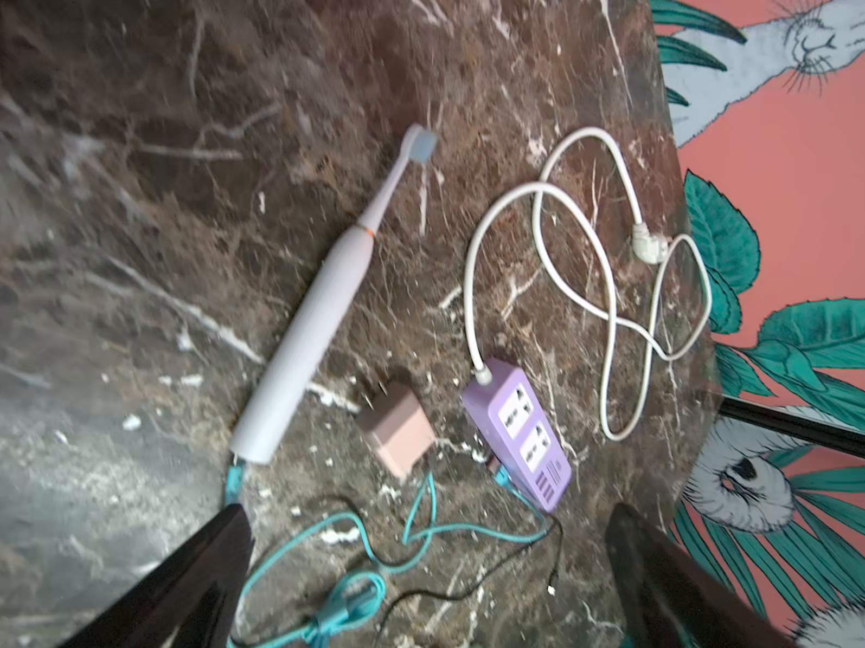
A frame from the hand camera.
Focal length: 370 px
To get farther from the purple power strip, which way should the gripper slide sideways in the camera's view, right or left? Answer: left
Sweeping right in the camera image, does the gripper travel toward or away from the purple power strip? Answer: toward
